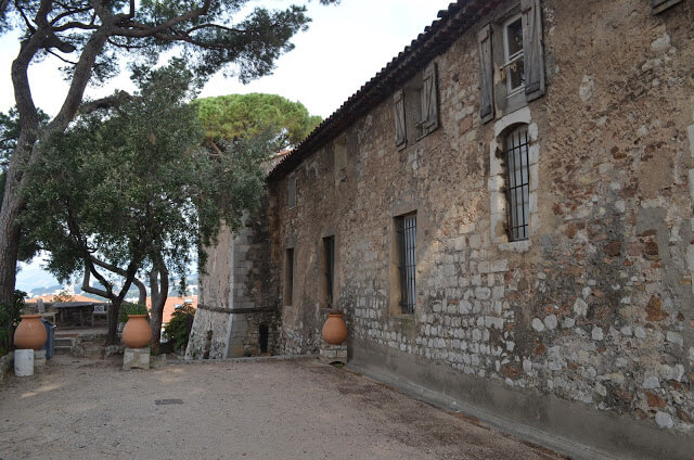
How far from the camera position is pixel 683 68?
4395mm

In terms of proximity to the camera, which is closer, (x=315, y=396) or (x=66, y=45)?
(x=315, y=396)

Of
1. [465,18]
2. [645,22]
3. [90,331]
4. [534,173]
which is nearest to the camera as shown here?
[645,22]

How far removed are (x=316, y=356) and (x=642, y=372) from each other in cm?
825

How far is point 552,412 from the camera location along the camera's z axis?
545 centimetres

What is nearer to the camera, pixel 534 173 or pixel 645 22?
pixel 645 22

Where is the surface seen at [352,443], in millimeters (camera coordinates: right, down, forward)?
(64, 2294, 5383)

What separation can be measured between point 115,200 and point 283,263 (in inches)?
285

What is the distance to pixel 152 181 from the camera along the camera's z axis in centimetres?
1035

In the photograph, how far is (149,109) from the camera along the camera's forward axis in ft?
35.4

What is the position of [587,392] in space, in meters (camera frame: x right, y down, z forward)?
(2.43, 1.64, 5.05)

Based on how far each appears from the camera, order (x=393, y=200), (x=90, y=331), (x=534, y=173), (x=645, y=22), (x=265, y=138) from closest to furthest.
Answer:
1. (x=645, y=22)
2. (x=534, y=173)
3. (x=393, y=200)
4. (x=265, y=138)
5. (x=90, y=331)

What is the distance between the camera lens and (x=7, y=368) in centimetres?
880

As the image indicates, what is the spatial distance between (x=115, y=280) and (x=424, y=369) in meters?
8.24

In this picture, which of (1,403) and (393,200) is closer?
(1,403)

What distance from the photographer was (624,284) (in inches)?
188

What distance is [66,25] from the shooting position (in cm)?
1255

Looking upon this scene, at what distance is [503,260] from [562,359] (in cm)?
144

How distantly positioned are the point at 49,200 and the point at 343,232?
606 centimetres

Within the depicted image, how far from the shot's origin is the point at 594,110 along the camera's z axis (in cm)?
521

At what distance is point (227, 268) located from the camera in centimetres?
1733

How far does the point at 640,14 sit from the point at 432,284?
14.7 feet

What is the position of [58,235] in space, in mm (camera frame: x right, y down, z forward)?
(-6138, 127, 10617)
